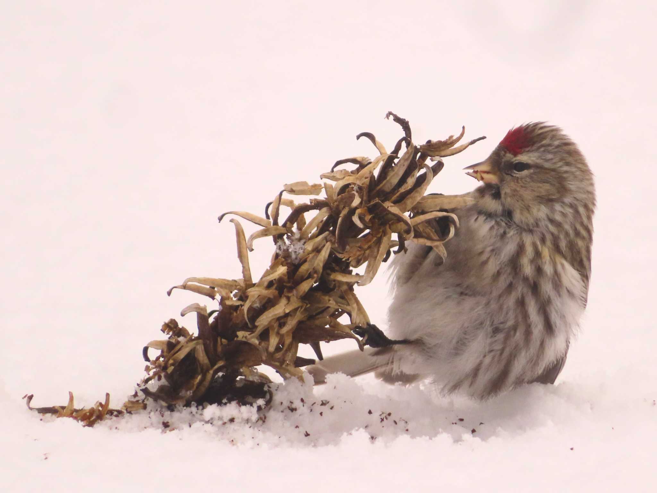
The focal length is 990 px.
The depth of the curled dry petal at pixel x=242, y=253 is 22.4 centimetres.
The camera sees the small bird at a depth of 24.4 centimetres.
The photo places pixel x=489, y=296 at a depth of 24.5 centimetres.
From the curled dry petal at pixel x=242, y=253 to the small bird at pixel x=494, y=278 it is 6.4 centimetres.
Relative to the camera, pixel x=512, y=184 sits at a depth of 25.2 centimetres.
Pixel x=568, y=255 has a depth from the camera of 25.3 centimetres.
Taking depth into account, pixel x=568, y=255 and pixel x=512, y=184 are 2.3 centimetres apart.
